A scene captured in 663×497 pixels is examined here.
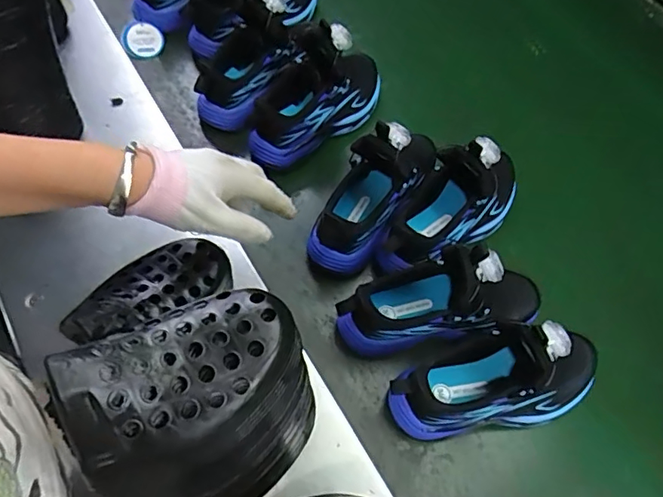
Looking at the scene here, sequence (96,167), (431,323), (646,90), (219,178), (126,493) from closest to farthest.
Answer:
(126,493)
(96,167)
(219,178)
(431,323)
(646,90)

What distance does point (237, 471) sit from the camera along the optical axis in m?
0.350

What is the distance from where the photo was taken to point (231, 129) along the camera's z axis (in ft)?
2.199

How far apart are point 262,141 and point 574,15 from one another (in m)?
0.636

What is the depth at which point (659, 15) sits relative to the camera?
825mm

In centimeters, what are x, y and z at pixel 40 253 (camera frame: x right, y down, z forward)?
(-31.4, 0.5, 56.0)

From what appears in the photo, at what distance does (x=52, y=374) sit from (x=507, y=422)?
400mm

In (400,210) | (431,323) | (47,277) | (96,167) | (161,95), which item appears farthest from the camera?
(161,95)

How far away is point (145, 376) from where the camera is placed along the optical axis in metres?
0.295

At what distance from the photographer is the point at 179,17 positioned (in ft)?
2.317

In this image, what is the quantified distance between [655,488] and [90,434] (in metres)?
0.515

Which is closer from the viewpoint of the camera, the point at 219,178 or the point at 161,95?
the point at 219,178

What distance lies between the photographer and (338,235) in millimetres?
530

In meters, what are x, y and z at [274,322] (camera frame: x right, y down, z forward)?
(-0.036, 0.047, 0.328)

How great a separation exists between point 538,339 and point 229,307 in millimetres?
248

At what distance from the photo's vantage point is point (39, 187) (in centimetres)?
34.2

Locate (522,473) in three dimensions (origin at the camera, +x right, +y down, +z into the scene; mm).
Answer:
(184, 216, 495)

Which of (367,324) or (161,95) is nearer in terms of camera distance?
(367,324)

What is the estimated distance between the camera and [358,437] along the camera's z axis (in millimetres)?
486

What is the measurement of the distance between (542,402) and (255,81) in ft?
1.572

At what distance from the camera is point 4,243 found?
0.567m

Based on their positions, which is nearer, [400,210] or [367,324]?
[367,324]

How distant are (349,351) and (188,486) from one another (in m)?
0.241
